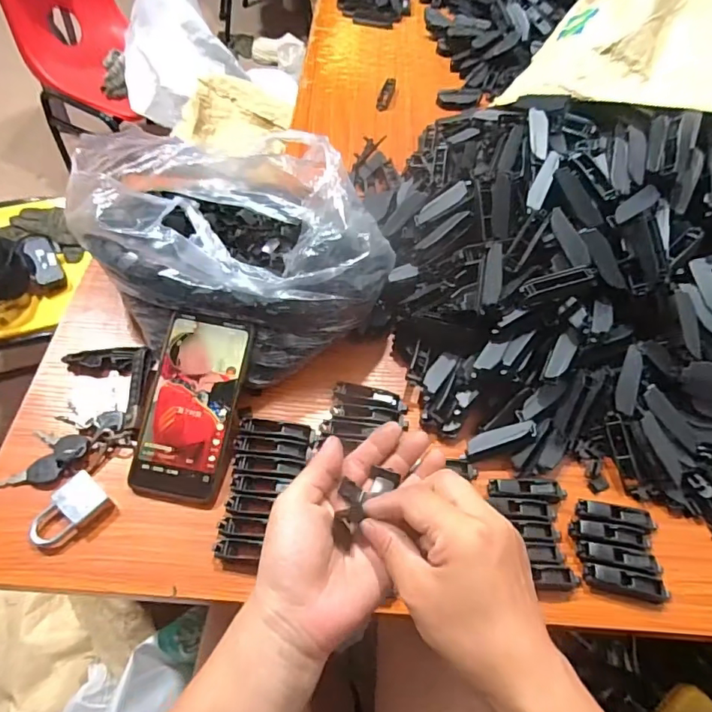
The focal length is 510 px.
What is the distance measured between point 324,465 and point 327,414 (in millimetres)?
194

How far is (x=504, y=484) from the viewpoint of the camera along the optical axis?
465 millimetres

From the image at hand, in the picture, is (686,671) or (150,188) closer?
(150,188)

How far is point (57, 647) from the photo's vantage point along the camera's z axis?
789 mm

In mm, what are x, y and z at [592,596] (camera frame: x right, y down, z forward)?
(199, 203, 426)

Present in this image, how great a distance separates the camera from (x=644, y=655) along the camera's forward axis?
3.072 feet

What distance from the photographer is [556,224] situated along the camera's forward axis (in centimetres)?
50.0

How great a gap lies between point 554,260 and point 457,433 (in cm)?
19.6

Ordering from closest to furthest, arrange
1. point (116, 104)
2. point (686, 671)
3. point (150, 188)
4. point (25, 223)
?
point (150, 188), point (686, 671), point (25, 223), point (116, 104)

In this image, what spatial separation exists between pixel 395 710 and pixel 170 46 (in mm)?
1509

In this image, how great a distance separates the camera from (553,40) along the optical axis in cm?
64.5

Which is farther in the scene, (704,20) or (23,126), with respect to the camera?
(23,126)

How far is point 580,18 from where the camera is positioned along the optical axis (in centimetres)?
62.7

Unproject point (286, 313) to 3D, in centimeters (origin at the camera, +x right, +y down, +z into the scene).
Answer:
(-6.4, -3.9, 46.9)

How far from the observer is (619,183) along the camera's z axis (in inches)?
20.22

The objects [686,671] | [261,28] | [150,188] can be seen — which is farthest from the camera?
[261,28]

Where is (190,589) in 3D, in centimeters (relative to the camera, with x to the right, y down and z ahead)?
(-13.4, 18.9, 41.0)

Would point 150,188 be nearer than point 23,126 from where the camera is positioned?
Yes

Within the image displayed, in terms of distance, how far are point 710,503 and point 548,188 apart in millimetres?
333

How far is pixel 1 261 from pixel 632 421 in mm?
977

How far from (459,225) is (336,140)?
30.6 centimetres

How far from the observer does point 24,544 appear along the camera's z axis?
41.7 cm

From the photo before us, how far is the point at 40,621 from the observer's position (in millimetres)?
806
